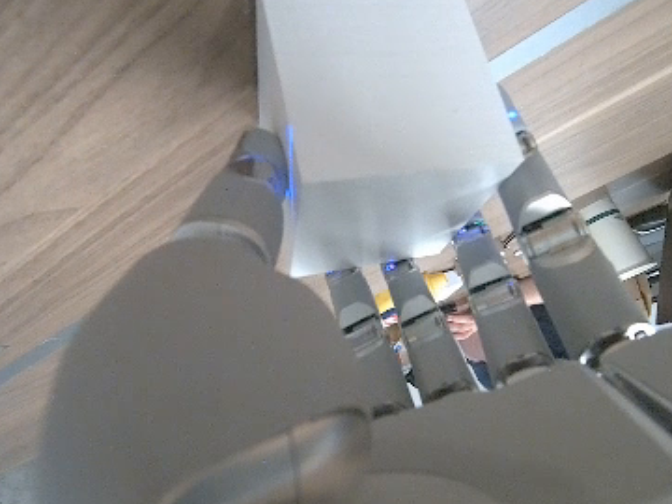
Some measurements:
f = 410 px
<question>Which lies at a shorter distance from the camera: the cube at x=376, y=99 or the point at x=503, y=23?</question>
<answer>the cube at x=376, y=99</answer>
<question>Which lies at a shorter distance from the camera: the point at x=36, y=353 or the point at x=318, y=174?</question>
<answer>the point at x=318, y=174</answer>
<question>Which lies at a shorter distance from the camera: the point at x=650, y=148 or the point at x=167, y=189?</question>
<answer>the point at x=167, y=189</answer>
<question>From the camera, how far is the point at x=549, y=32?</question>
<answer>7.7 in</answer>
